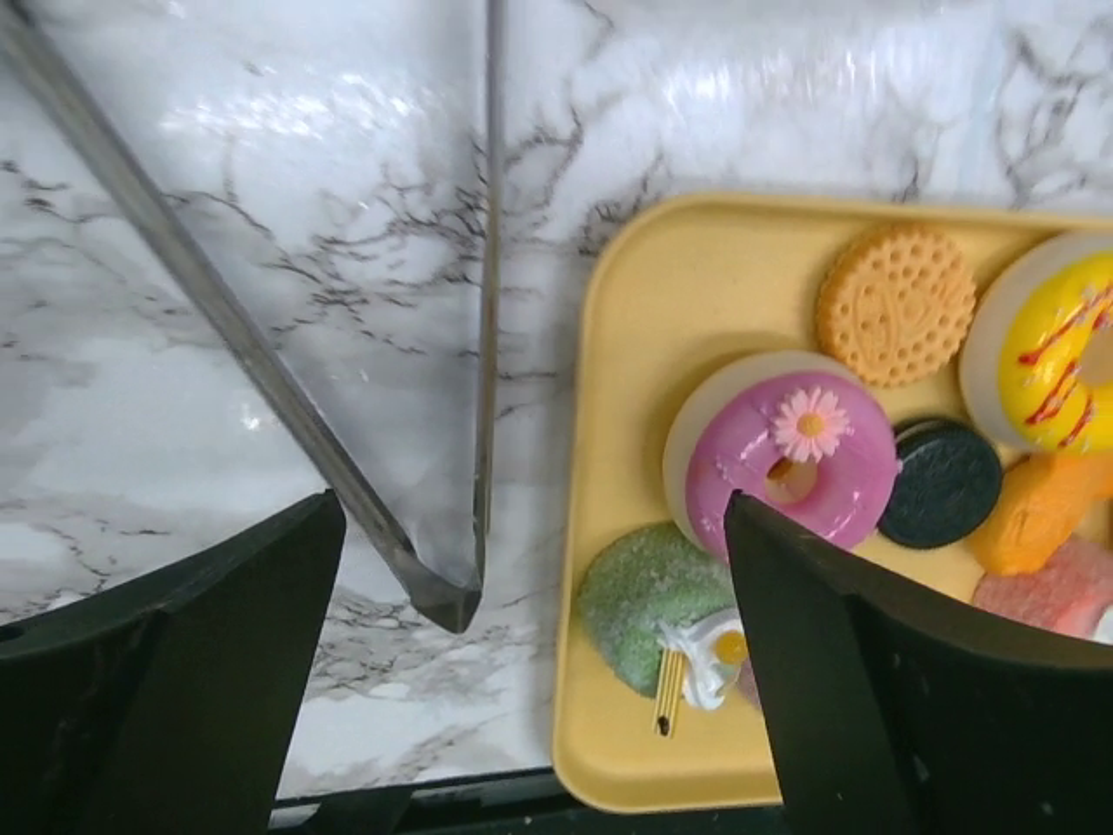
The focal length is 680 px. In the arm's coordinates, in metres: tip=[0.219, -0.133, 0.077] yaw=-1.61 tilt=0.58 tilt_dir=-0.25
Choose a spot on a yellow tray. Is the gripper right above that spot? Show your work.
Yellow tray: pixel (708, 282)
Going straight down, the gripper lands at: (510, 421)
Gap right in the picture ≈ 0.059 m
Gap up in the picture ≈ 0.041 m
Picture right, in the arm's axes = (cos(yaw), sin(yaw)) = (cos(-1.61), sin(-1.61)) = (-0.039, -0.999)
Picture up, in the arm's axes = (-sin(yaw), cos(yaw)) = (0.999, -0.039)
Move = gap right × picture right + gap up × picture up = 0.059 × (-0.039, -0.999) + 0.041 × (0.999, -0.039) = (0.039, -0.061) m
New position = tip + move = (0.219, -0.133) + (0.039, -0.061) = (0.258, -0.194) m
Distance to move = √(0.039² + (-0.061)²) = 0.072 m
Lined up (within 0.02 m)? 0.072 ≥ 0.02, so no
